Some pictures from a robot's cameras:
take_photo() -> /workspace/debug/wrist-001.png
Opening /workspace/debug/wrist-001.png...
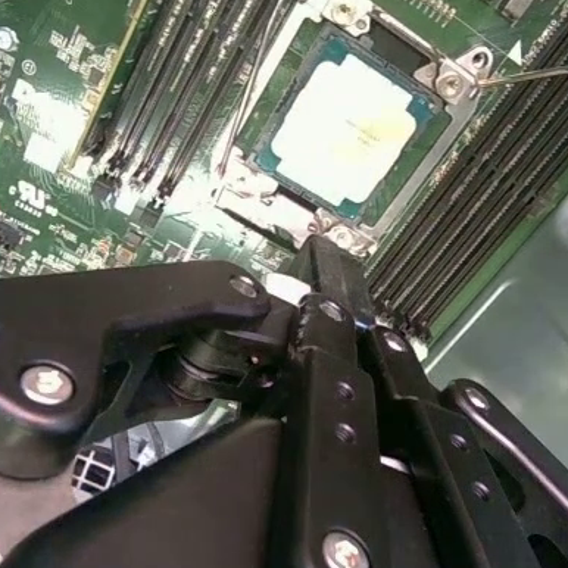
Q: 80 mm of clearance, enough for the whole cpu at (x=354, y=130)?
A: Yes.
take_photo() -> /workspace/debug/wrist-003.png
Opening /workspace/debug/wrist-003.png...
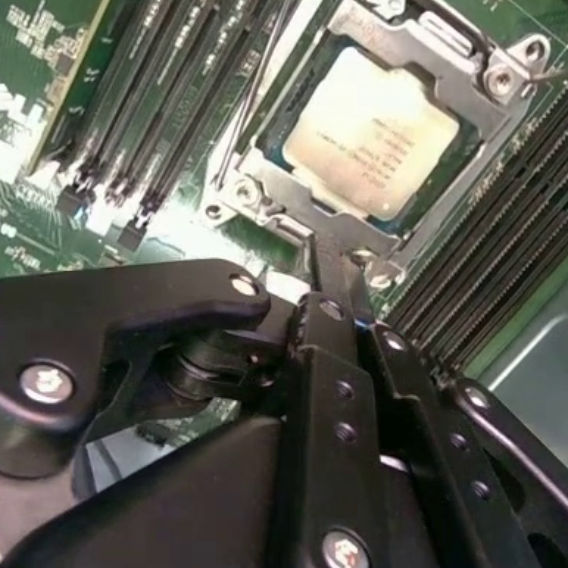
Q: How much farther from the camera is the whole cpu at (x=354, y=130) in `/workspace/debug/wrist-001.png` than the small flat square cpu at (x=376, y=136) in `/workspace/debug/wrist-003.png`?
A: 39 mm.
